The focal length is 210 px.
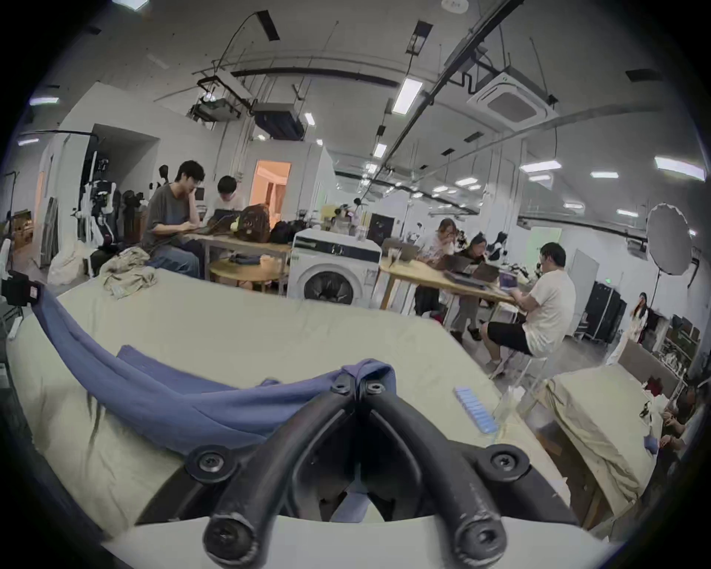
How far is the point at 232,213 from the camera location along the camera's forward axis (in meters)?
1.520

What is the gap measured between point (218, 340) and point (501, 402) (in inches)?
35.24

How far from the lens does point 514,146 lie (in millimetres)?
4350

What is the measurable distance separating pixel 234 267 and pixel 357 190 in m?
7.139

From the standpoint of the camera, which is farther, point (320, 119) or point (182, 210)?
point (320, 119)

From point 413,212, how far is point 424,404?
8144mm

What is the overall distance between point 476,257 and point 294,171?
17.997 ft

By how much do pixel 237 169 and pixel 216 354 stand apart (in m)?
6.369

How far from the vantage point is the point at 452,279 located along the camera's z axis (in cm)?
147.3

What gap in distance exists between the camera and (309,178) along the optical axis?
555.1cm

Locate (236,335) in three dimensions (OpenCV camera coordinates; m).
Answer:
(-0.399, 0.170, 0.625)

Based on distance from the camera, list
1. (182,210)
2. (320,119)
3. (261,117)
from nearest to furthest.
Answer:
(182,210) < (261,117) < (320,119)

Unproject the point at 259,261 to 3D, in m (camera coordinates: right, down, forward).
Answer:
(-0.958, -0.233, 1.957)

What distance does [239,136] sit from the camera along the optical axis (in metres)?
4.334

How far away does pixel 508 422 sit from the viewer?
44.4 centimetres

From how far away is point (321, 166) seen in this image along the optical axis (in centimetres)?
577.0

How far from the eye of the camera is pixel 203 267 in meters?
1.627

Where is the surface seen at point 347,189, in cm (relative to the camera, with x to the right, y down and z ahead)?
(-32.4, -373.1, 775.7)

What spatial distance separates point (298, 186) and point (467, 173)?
239.14 inches

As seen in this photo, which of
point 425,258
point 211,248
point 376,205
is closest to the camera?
point 211,248

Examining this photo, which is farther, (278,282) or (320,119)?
(320,119)

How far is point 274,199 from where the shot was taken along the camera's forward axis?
578.2cm

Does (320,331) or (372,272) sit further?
(372,272)
